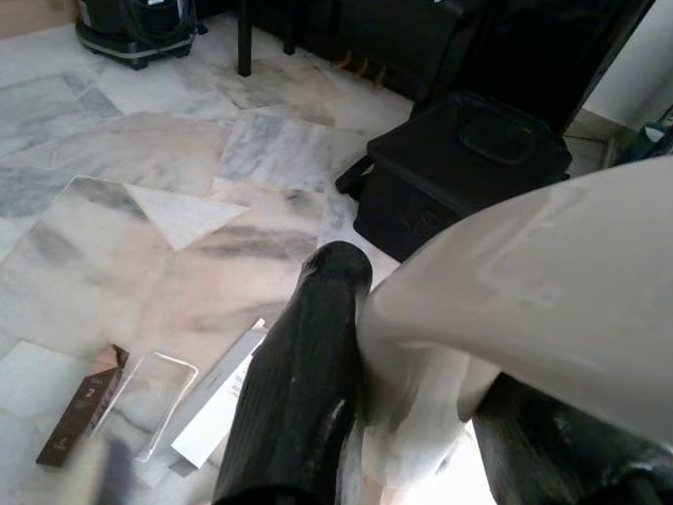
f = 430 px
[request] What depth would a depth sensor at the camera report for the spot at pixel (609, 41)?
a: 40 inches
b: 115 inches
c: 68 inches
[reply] a
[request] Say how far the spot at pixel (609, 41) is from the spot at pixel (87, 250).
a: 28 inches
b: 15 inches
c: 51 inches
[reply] c
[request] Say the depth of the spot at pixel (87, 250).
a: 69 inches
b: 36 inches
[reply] b
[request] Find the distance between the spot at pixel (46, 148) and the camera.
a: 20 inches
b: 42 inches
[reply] b
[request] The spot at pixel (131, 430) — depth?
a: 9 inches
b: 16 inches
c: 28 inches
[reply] c
